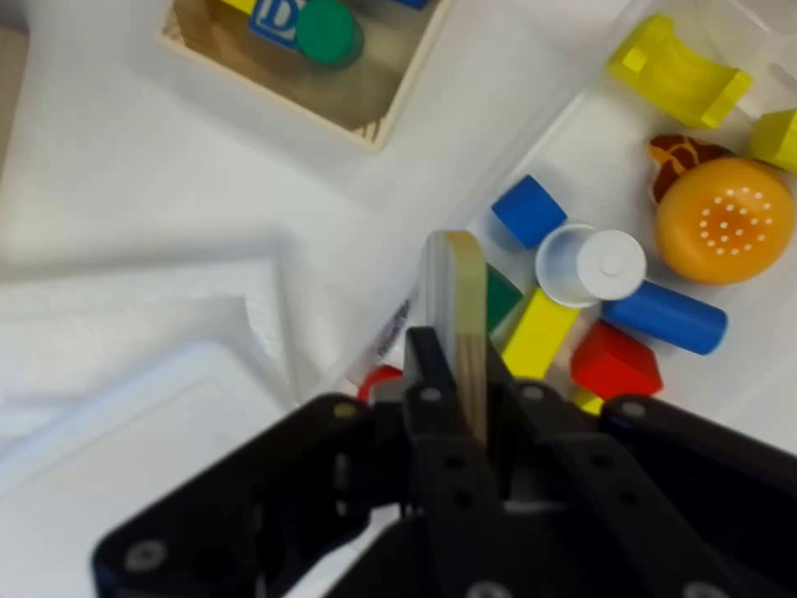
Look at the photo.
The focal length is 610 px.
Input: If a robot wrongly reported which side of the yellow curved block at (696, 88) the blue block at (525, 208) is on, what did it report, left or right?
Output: right
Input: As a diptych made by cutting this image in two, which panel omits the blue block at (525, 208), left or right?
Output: left
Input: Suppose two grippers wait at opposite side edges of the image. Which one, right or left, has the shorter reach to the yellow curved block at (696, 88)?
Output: right
